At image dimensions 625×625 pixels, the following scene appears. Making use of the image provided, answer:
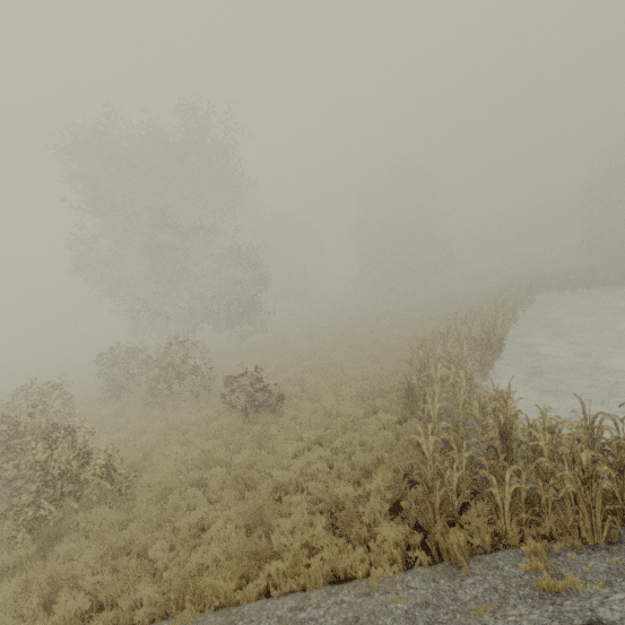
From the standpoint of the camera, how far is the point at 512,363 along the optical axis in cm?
1640

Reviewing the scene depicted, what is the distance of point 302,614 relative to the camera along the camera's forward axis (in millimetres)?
5310

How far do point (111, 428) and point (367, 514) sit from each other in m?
11.5

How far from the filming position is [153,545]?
7727 millimetres

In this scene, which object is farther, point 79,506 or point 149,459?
point 149,459

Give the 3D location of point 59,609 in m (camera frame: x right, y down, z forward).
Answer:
(-3.95, 4.64, 5.88)

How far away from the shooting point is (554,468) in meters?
5.97

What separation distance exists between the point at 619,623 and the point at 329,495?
4.94m

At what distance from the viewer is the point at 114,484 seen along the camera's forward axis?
978cm

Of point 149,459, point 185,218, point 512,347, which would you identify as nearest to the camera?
point 149,459

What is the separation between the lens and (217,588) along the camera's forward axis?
19.6 feet

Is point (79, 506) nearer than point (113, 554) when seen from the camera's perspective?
No

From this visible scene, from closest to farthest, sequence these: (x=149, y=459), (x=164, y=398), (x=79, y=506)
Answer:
(x=79, y=506) < (x=149, y=459) < (x=164, y=398)

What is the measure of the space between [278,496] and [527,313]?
25.1 m

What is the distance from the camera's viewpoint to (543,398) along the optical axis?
12.4 meters

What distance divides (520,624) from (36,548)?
29.7 feet

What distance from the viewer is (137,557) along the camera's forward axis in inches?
306

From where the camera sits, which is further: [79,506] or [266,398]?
[266,398]

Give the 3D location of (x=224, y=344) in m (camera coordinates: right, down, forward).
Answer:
(-7.28, 2.59, 30.25)

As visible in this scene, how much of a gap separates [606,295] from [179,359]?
112 ft
